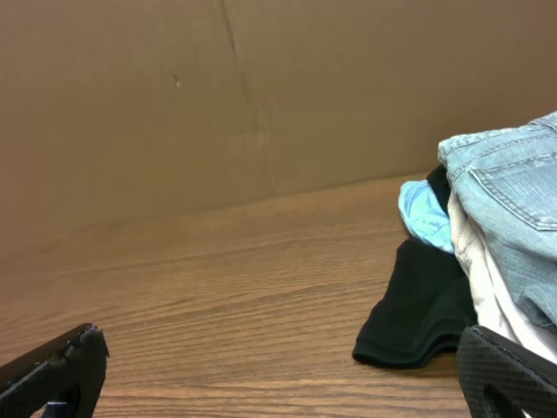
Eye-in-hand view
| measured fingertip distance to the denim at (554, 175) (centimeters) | 34.8 |
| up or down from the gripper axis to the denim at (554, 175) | down |
